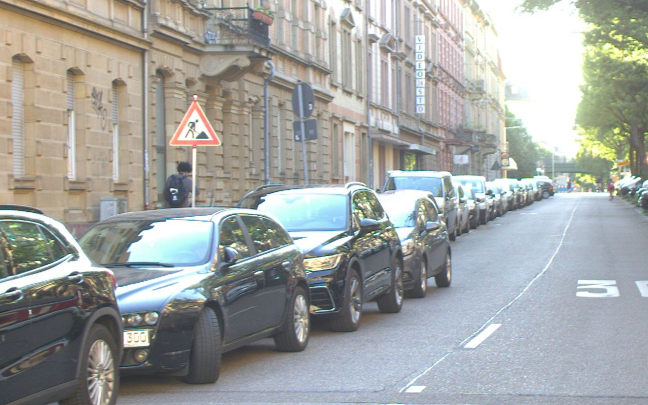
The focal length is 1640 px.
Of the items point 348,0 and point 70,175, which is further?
point 348,0

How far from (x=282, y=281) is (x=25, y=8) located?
44.4ft

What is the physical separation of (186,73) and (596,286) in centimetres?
1409

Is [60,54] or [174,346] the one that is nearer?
[174,346]

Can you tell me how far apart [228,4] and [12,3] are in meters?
15.6

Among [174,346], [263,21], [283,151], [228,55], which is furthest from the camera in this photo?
[283,151]

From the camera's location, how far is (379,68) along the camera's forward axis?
68.6m

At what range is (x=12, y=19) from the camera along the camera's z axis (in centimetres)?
2656

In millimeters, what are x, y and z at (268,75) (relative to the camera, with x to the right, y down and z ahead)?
(-1526, -3476, 45402)

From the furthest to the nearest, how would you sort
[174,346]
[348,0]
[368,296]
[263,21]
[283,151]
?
[348,0], [283,151], [263,21], [368,296], [174,346]

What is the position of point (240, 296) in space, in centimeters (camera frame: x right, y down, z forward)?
(-71, 80, 1398)

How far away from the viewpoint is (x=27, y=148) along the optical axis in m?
27.0

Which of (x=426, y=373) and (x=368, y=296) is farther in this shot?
(x=368, y=296)

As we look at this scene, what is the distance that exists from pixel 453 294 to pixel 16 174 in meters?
7.51

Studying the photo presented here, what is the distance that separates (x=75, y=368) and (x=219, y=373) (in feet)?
9.33

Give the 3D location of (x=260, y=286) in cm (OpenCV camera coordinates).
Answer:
(-57, 75, 1476)

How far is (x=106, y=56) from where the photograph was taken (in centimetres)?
3137

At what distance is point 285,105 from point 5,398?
131ft

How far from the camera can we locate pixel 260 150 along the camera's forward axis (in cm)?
4445

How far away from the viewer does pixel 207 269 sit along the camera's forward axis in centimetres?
1381

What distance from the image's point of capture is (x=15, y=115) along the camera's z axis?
2662cm

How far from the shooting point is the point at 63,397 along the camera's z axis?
34.2ft

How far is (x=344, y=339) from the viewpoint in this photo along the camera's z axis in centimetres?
1748
